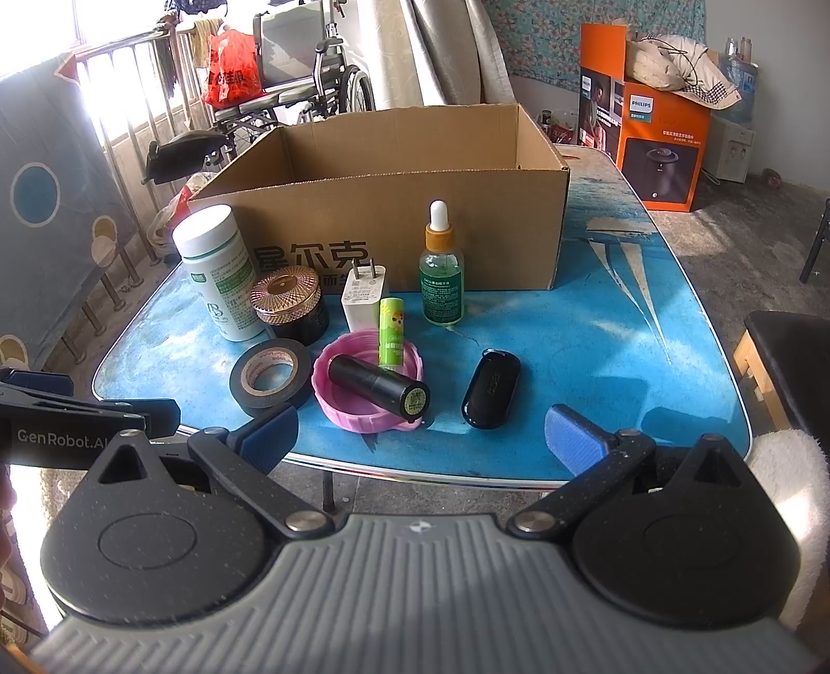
Input: Where in the image do you see the black oval case, and how far from the camera (in centimetres)? Write "NOT_FOUND" for anything that's not in the picture.
Output: x=492, y=389, 24.3 cm
